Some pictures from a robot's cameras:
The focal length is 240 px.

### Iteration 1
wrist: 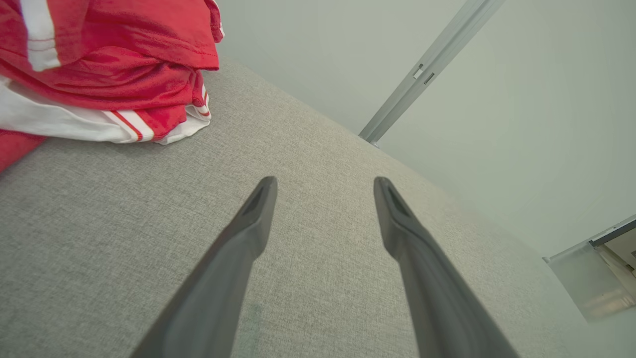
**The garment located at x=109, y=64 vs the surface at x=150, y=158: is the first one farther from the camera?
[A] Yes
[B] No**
B


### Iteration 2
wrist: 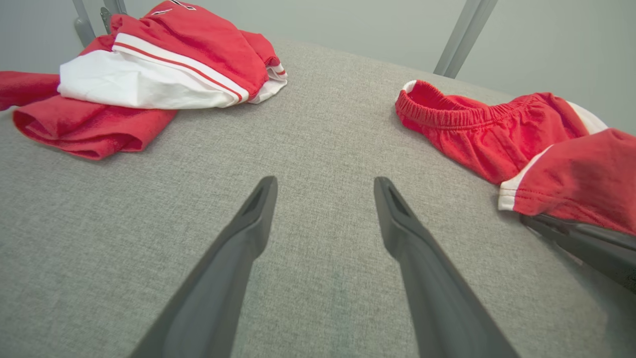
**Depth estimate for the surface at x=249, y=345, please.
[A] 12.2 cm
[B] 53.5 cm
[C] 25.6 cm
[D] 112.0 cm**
A

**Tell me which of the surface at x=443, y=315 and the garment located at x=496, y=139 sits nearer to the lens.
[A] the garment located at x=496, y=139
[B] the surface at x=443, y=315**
B


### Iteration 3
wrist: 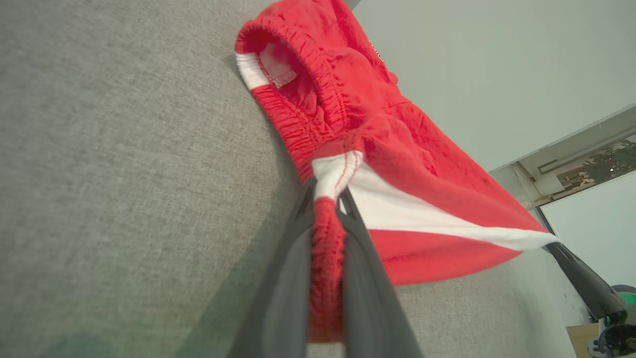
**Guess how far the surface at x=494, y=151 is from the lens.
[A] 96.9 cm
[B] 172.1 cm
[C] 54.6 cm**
A

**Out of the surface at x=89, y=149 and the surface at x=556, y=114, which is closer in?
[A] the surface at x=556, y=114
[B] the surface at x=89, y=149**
B

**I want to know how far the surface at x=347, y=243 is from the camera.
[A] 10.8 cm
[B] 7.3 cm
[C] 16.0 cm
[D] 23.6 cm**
B

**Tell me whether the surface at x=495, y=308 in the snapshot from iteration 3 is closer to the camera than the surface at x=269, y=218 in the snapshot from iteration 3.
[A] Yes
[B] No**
B

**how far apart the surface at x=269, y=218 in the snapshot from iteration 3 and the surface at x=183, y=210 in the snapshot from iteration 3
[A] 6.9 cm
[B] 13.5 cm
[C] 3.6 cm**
C

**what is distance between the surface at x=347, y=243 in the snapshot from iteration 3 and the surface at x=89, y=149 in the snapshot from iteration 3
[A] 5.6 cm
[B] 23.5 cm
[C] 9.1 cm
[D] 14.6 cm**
C

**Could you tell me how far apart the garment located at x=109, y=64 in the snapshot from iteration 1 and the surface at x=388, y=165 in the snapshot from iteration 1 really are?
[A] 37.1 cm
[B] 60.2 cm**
A

